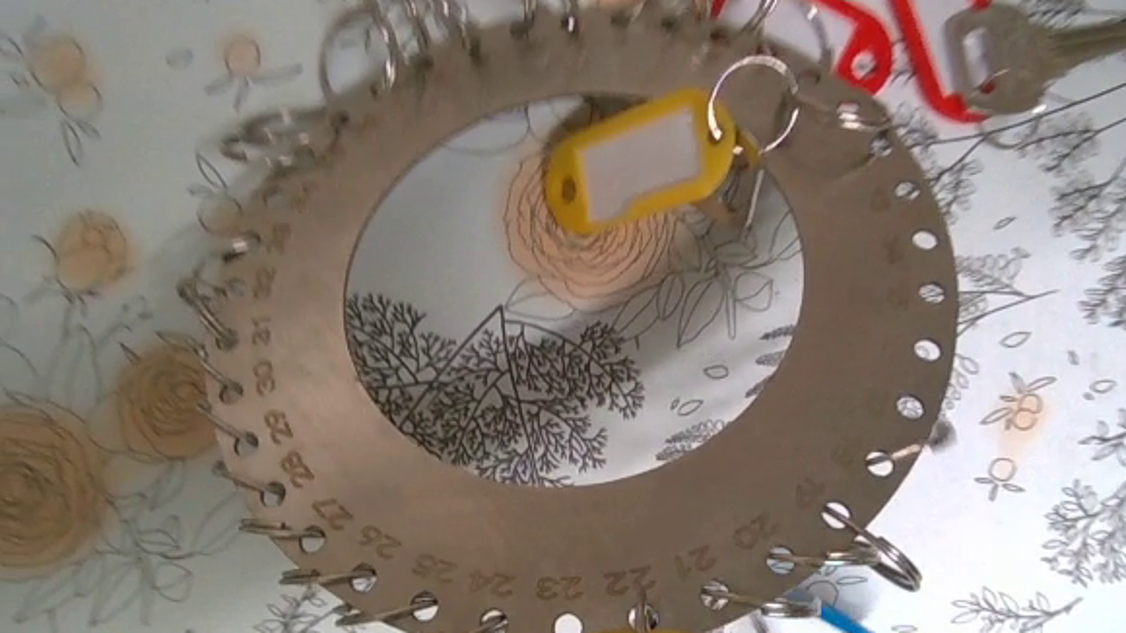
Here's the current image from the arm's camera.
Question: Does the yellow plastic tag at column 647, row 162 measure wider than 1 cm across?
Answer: Yes.

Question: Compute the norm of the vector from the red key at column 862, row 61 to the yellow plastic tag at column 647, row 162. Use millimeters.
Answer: It's about 63 mm.

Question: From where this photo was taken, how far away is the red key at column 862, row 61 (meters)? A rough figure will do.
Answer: Maybe 0.18 m.

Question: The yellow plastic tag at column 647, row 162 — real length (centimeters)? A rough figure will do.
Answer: 4 cm, roughly.

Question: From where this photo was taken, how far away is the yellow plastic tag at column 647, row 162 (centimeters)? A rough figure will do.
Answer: Roughly 15 cm.

